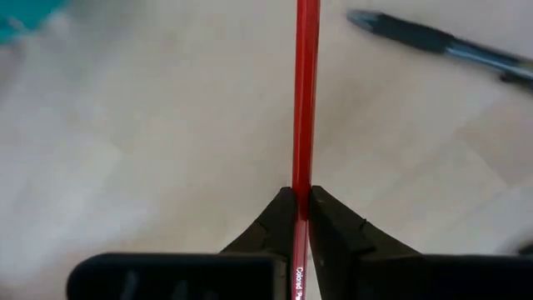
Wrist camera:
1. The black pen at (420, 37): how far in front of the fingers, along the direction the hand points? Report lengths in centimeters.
5.6
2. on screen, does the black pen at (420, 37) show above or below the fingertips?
above
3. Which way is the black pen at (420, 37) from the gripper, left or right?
right
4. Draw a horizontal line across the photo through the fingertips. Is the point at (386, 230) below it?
yes
